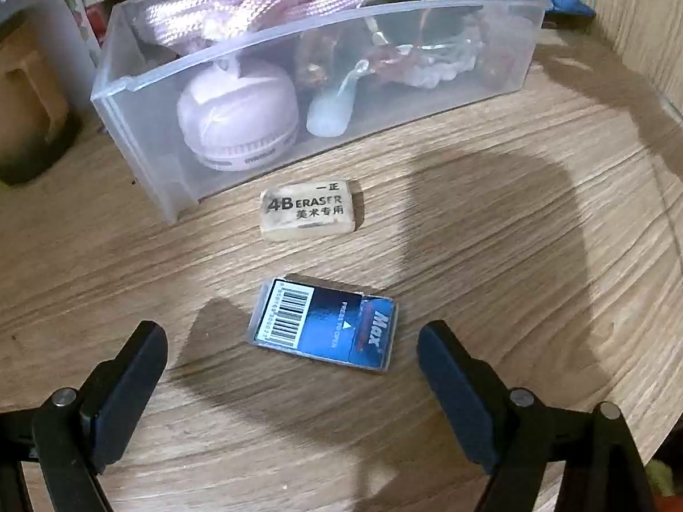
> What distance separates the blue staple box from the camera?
11.9 centimeters
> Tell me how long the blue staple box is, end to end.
5.1 centimeters
